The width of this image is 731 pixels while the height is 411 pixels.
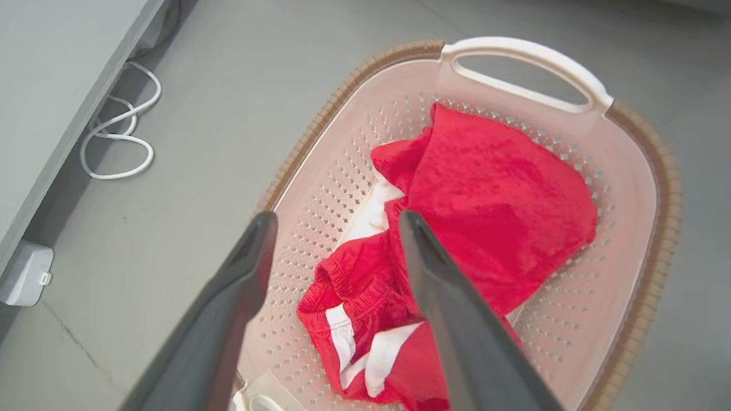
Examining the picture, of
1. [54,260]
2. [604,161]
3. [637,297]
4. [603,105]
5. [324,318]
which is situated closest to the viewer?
[637,297]

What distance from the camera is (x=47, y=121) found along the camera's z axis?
0.392 metres

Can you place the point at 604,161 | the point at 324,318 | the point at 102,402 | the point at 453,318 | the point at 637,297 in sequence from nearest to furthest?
1. the point at 453,318
2. the point at 637,297
3. the point at 604,161
4. the point at 324,318
5. the point at 102,402

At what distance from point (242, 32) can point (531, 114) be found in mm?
464

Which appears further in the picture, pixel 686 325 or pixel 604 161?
pixel 686 325

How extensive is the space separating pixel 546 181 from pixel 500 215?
0.041 m

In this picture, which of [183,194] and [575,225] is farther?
[183,194]

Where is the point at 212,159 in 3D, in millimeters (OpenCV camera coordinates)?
(-221, -68, 447)

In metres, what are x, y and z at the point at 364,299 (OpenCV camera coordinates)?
(-0.001, 0.080, 0.272)

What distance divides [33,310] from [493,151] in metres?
0.687

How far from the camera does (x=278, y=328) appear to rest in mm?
279

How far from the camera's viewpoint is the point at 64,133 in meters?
0.416

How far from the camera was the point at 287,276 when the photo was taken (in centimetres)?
29.4

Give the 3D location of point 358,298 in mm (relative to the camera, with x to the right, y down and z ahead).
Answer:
(-6, 79, 273)

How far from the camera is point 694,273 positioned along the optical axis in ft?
0.962

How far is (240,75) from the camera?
1.551 feet

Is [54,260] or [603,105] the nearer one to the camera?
[603,105]

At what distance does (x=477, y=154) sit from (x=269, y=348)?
229 mm

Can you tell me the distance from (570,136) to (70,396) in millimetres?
668

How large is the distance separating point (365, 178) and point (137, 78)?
0.476 metres

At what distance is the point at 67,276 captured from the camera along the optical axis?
0.455m

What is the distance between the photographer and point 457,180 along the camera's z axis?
10.30 inches

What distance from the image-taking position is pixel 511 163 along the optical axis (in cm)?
25.0
